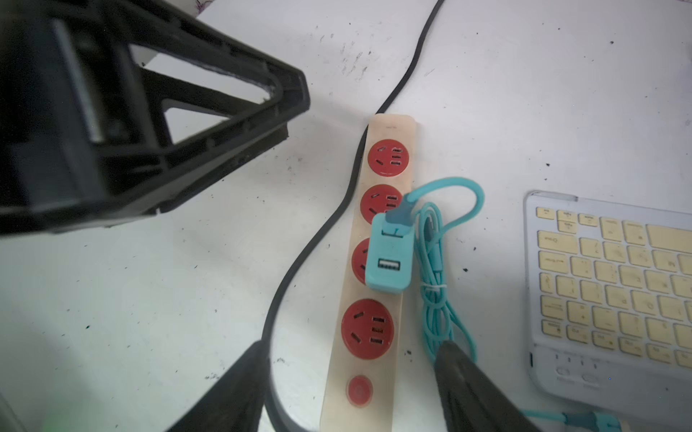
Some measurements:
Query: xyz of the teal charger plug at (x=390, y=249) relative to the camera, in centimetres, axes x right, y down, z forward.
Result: (2.5, 1.9, 14.3)
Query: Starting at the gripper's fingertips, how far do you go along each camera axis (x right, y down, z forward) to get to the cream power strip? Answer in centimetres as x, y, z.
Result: (0.7, 5.8, 6.4)
